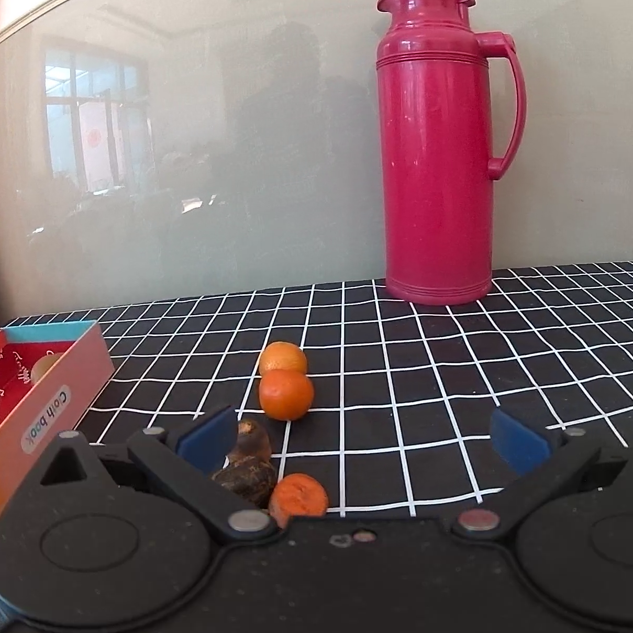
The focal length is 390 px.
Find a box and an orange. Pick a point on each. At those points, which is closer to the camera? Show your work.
Box: at (38, 408), depth ≈ 20.7 cm
Orange: at (285, 391), depth ≈ 25.3 cm
Depths: 20.7 < 25.3
Answer: box
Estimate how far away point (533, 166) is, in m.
0.481
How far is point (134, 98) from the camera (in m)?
0.409
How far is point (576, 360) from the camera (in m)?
0.307
